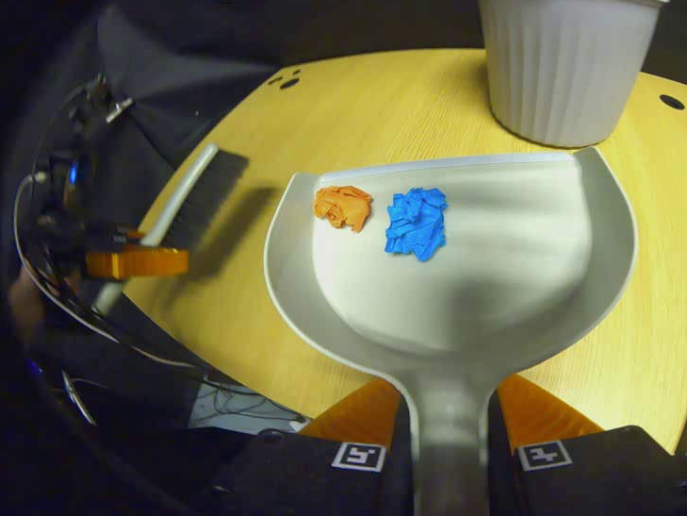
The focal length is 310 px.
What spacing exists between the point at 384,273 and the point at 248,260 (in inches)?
6.98

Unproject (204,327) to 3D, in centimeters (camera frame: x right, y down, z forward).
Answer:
(-15.6, 8.3, 29.2)

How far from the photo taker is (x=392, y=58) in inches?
16.60

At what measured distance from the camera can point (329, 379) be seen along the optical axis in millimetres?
216

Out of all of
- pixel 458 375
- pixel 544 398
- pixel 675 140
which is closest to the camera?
pixel 544 398

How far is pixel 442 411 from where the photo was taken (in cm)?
10.1

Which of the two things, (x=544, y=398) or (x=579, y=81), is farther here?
(x=579, y=81)

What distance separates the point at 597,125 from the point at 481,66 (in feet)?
0.846

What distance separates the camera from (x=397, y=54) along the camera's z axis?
1.399 feet

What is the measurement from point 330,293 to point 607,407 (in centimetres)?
20.6

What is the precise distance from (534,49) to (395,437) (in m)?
0.271

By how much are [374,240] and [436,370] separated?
0.335 ft

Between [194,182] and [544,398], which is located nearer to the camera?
[544,398]

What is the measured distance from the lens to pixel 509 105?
0.211 meters

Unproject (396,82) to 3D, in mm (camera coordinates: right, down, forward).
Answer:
(56, -290, 370)

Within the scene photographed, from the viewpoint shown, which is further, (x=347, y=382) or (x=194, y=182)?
(x=194, y=182)

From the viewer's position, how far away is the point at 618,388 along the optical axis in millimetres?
120

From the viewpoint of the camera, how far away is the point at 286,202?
196 mm

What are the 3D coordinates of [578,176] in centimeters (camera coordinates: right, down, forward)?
(13.6, -5.5, 13.3)

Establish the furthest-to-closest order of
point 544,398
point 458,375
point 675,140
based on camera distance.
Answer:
1. point 675,140
2. point 458,375
3. point 544,398

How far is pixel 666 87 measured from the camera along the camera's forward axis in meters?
0.172

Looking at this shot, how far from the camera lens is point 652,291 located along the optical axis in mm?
132

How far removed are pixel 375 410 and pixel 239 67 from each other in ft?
2.559
